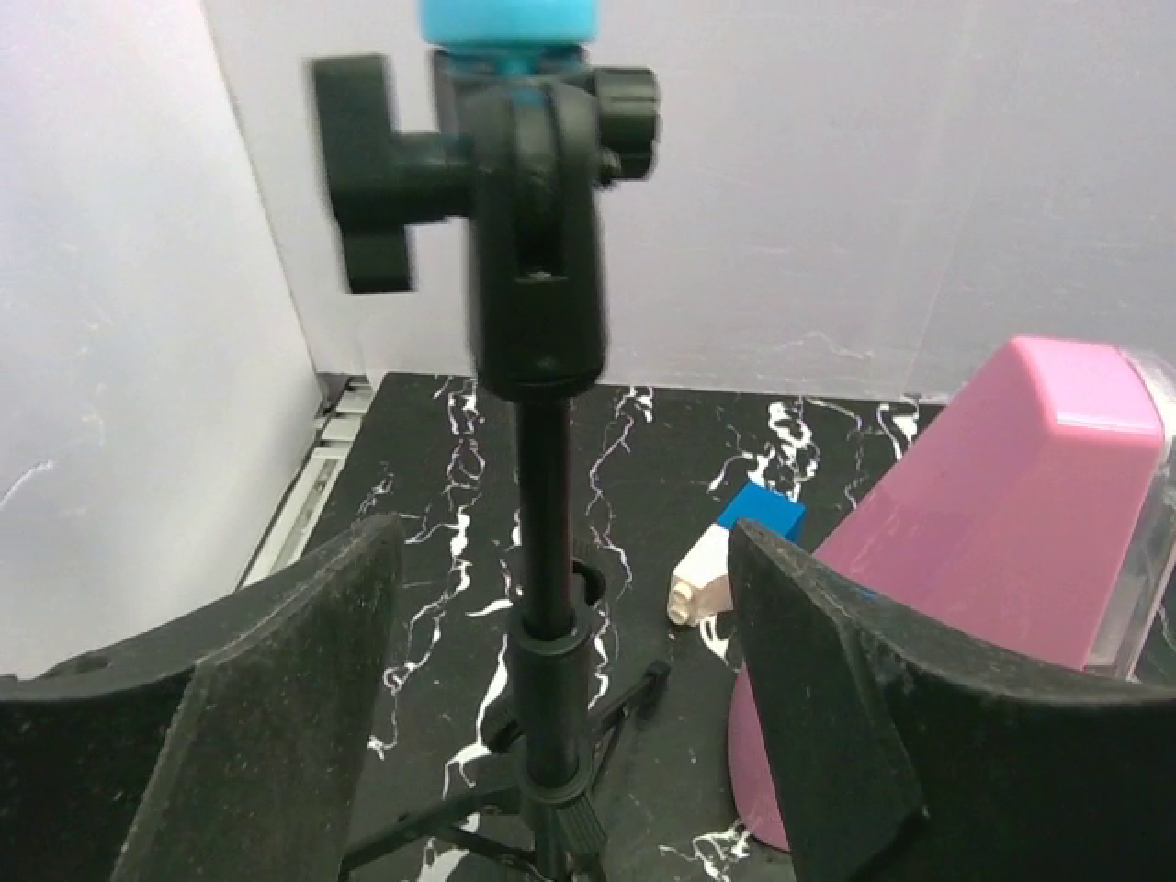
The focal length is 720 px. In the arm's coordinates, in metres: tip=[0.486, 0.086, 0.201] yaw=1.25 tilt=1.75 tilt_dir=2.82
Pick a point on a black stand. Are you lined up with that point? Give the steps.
Black stand: at (520, 160)
Going straight down, the gripper lands at: (566, 587)
Error right in the picture ≈ -0.004 m
Error up in the picture ≈ -0.017 m (measured parallel to the ground, though from here the point appears above the landing spot)
Picture right, in the arm's axes = (cos(yaw), sin(yaw)) = (cos(1.25), sin(1.25)) = (0.315, 0.949)
Picture up, in the arm's axes = (-sin(yaw), cos(yaw)) = (-0.949, 0.315)
Move = error right × picture right + error up × picture up = -0.004 × (0.315, 0.949) + (-0.017) × (-0.949, 0.315) = (0.015, -0.009) m
Target = tip + move = (0.486, 0.086) + (0.015, -0.009) = (0.501, 0.077) m
Length of the move = √(0.015² + (-0.009)²) = 0.017 m
Lined up (within 0.02 m)? 0.017 < 0.02, so yes
